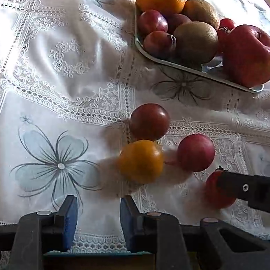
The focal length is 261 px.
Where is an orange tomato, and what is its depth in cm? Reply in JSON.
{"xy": [141, 161], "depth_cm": 21.1}
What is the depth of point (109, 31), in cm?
28.3
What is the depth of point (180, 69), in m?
0.286
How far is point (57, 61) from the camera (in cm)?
26.4
